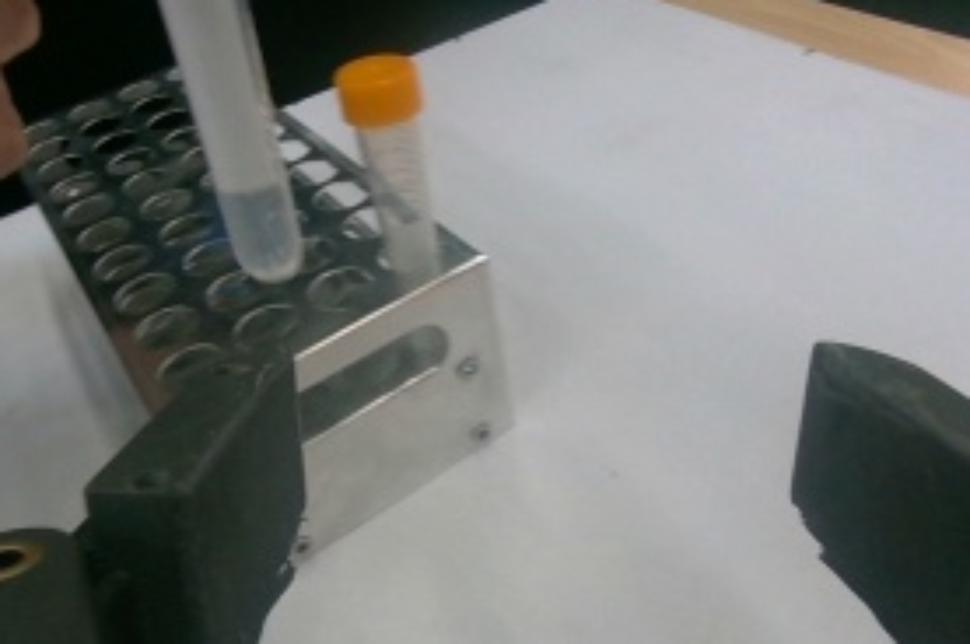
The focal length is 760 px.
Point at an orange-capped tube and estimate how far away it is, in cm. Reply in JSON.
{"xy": [376, 78], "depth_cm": 18.4}
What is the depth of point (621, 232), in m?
0.341
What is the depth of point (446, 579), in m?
0.232
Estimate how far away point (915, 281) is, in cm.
29.1
